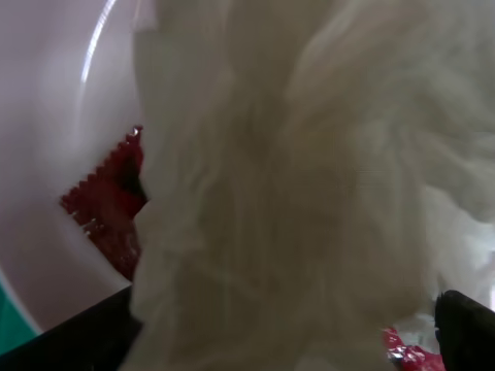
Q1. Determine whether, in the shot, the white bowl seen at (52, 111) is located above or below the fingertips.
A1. above

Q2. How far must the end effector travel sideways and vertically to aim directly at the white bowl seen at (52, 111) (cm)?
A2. left 6.1, then up 5.2

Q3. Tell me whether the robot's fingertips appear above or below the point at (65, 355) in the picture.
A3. above

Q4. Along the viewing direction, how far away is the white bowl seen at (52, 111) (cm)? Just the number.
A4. 8.4

